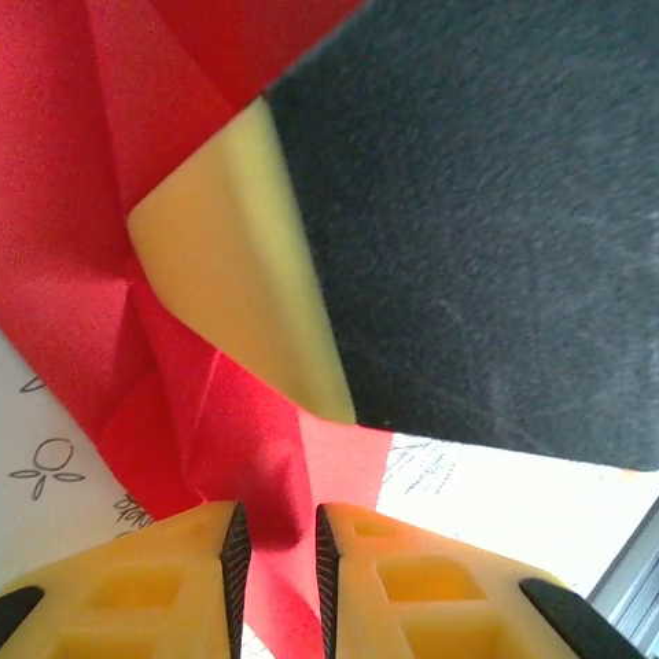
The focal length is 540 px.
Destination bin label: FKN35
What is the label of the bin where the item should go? The item should go in the bin labelled FKN35.
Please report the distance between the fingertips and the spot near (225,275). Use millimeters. Around 52 mm.
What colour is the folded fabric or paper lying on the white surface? Red
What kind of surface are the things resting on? A white surface with black drawings
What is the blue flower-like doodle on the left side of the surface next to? The flower-like doodle is drawn in black, not blue, and it is next to the red material.
